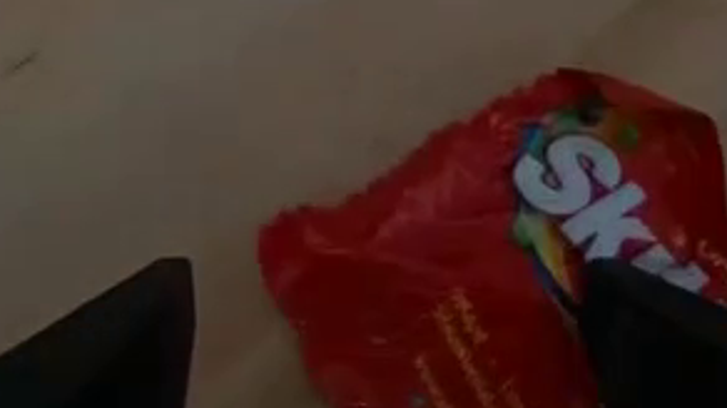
Let me know the depth of point (441, 284).
(A) 0.115 m
(B) 0.193 m
Answer: (A) 0.115 m
Give the depth of point (486, 51) relative to the camera.
(A) 0.130 m
(B) 0.232 m
Answer: (A) 0.130 m
For this image, determine the depth of point (170, 337).
(A) 0.092 m
(B) 0.191 m
Answer: (A) 0.092 m
How far is point (466, 11) from me, looking through this camera?
(A) 0.131 m
(B) 0.080 m
Answer: (A) 0.131 m
